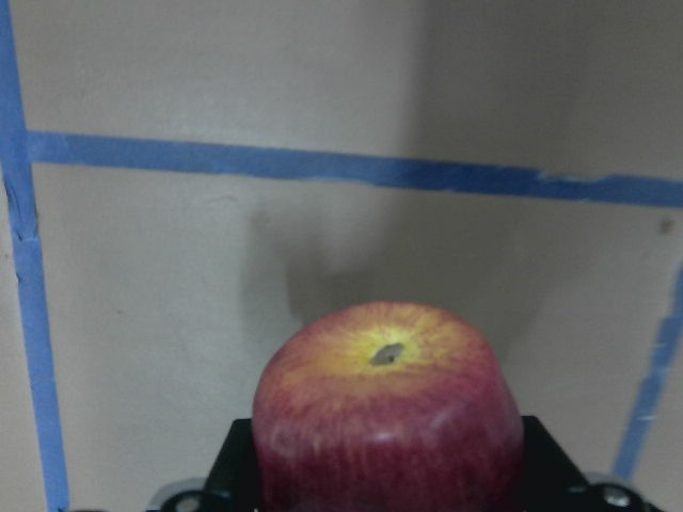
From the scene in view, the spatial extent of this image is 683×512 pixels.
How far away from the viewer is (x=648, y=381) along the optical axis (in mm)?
196

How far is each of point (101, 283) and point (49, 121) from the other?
57 mm

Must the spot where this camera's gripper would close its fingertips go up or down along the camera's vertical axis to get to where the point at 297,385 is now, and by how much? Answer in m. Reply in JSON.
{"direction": "up", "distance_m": 0.022}

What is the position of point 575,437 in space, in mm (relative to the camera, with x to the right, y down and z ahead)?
(96, 75, 205)

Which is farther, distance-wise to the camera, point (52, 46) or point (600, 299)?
point (600, 299)

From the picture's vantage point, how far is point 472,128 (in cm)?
16.2

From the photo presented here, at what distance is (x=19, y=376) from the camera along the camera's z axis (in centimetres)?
19.1

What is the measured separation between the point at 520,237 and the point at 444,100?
0.180 feet

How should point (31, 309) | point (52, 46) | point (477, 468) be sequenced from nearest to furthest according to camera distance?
point (477, 468)
point (52, 46)
point (31, 309)

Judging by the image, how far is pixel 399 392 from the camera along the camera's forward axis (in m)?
0.132

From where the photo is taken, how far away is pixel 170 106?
0.519ft

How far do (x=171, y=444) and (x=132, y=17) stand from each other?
0.159 metres

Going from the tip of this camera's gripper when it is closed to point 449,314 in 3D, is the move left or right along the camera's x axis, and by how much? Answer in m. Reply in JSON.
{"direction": "right", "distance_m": 0.025}

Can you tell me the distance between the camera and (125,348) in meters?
0.187

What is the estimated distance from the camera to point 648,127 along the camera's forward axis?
6.40 inches

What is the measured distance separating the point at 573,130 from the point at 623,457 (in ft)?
0.463

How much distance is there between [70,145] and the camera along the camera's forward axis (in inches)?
6.37

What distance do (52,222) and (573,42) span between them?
0.594 feet

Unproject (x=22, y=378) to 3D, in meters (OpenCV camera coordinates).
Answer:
(-0.125, 0.047, 0.191)

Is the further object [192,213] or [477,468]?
[192,213]

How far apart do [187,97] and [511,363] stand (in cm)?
15.1

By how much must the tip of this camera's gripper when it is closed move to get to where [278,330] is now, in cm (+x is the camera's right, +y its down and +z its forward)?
(-3.7, -3.0, 2.6)

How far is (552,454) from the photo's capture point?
0.124 m

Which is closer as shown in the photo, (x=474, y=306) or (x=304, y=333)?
(x=304, y=333)

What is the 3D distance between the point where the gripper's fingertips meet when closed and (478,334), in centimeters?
4.7

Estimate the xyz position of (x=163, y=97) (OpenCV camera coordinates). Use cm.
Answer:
(-5.7, -5.1, 15.7)

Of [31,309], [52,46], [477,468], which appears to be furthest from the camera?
[31,309]
